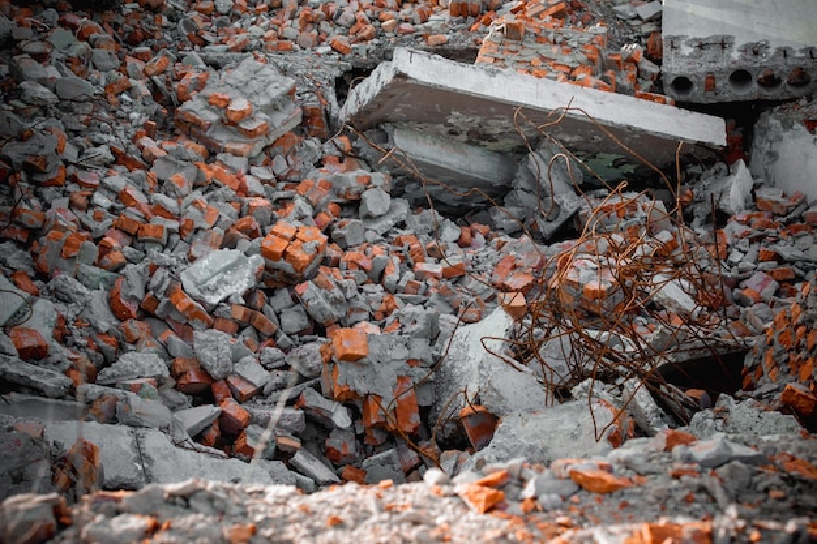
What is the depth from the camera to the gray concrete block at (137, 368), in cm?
374.4
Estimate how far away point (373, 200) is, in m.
5.531
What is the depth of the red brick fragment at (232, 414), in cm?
372.1
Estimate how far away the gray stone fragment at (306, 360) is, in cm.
414.5
